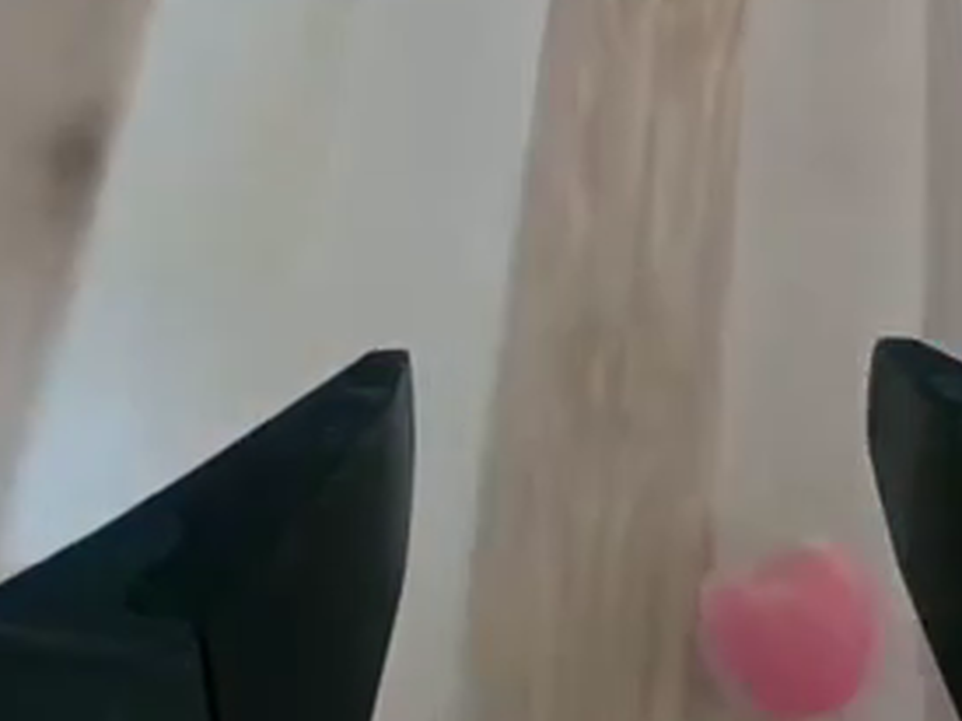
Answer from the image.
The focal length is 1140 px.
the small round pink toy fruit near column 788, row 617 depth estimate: 22 cm
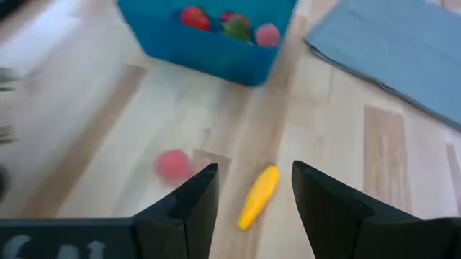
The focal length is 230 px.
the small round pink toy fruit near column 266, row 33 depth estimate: 29 cm
